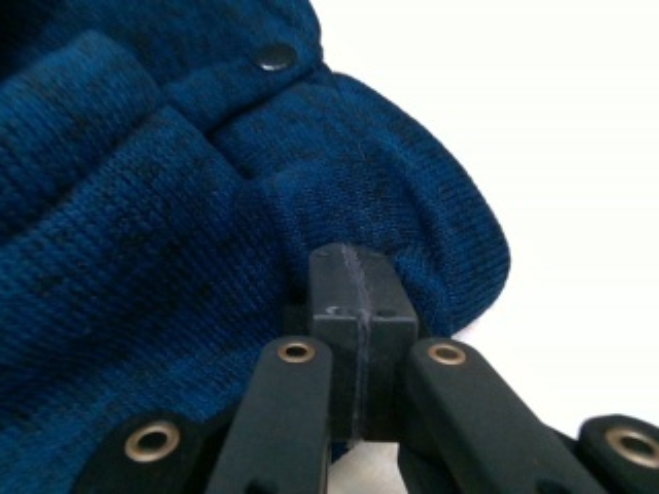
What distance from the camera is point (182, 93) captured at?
0.14 metres

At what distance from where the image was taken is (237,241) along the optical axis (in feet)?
0.35

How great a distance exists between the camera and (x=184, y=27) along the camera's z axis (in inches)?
6.39

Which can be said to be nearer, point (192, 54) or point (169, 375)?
point (169, 375)

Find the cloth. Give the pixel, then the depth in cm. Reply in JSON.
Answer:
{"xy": [73, 206], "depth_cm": 10.0}

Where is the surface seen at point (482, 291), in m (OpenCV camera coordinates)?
(0.039, 0.011, 0.116)

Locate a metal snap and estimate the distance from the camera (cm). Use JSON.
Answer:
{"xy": [276, 54], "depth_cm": 15.8}

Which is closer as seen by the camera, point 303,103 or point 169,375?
point 169,375

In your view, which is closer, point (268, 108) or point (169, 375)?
point (169, 375)

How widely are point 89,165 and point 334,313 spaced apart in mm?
75

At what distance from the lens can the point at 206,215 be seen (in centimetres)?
9.9

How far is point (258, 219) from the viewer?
0.363 ft

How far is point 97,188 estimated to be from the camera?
0.11m

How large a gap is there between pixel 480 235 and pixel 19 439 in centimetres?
11.5

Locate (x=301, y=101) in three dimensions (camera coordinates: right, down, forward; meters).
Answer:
(-0.009, -0.049, 0.149)

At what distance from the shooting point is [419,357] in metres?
0.07

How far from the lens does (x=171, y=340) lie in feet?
0.33

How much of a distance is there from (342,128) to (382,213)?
1.36 inches

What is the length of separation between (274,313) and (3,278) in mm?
58
